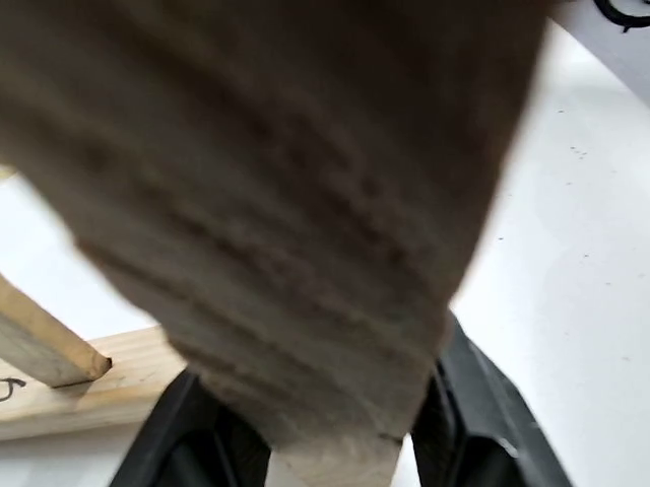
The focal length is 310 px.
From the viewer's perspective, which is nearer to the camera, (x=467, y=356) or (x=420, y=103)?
(x=420, y=103)

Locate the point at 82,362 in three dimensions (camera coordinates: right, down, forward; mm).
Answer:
(-94, 36, 114)

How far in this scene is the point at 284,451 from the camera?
0.237ft

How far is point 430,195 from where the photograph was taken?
0.130 ft

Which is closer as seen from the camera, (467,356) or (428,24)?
(428,24)

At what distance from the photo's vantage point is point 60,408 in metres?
0.12

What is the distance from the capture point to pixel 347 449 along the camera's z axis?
2.75 inches

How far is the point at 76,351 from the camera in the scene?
0.11 m

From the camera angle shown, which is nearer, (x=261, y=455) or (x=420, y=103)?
(x=420, y=103)

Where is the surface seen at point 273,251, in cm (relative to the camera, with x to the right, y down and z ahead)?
(-0.9, -0.2, 4.4)

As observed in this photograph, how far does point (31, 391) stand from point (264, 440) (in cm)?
12.0

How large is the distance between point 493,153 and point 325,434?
0.203ft

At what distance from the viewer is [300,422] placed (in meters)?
0.06

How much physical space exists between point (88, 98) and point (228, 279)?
0.088 feet

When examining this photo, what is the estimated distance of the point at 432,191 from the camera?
39 mm

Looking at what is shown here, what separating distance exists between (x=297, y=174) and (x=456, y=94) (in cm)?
2.0

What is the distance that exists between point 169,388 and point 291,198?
4.8cm

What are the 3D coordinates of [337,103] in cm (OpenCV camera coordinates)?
(0.0, -1.8, 3.4)

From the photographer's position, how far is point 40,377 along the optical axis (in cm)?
11.7

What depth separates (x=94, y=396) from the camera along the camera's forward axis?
11.5 cm

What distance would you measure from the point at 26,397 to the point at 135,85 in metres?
0.15
